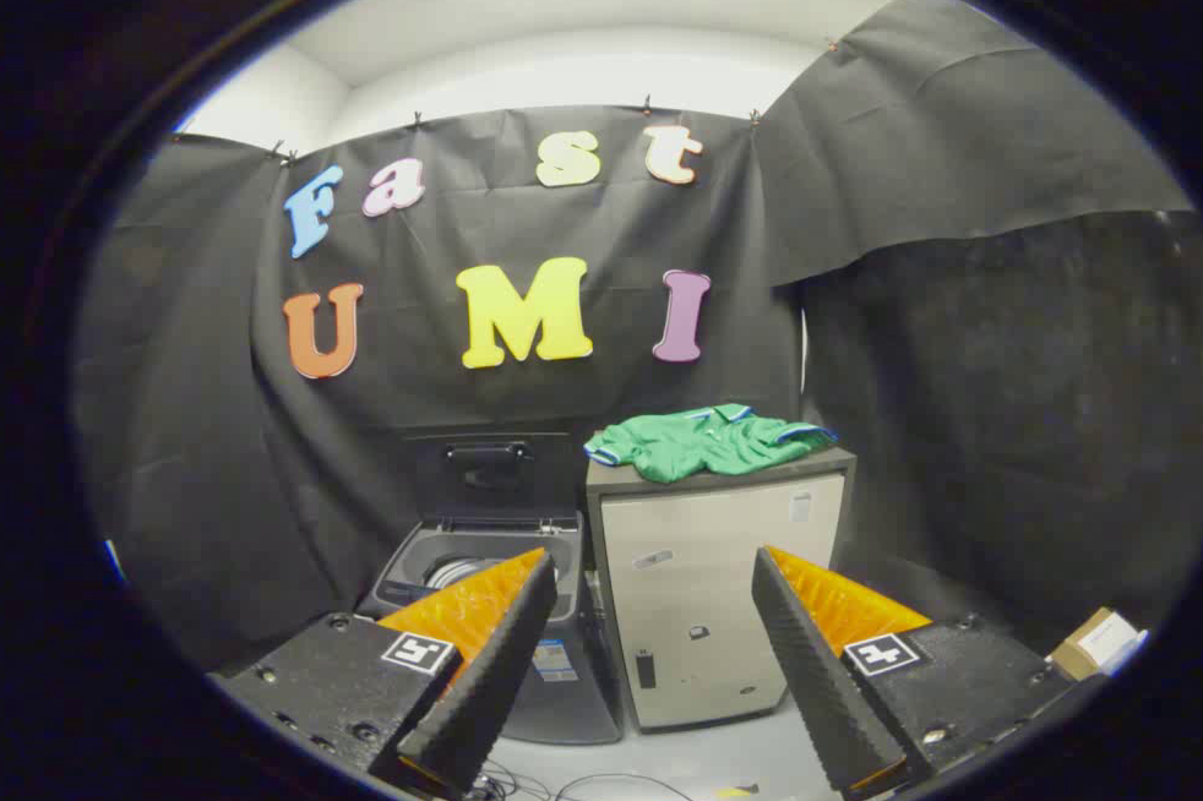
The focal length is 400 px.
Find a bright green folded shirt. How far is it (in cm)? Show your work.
Location: (703, 441)
Opposite edges: (588, 458), (824, 428)
Span in pixels = √((824 - 588)² + (458 - 428)²) = 238 px
Real span ≈ 36.6 cm
Distance from the camera = focal length × real span / span in pixels = 400 × 36.6 / 238 = 61.5 cm
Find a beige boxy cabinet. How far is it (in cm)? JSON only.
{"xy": [712, 592], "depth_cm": 60.2}
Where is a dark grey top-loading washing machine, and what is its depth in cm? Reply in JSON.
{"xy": [475, 559], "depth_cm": 76.4}
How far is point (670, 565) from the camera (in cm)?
57.9
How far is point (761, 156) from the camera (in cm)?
103.7
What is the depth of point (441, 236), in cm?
92.2
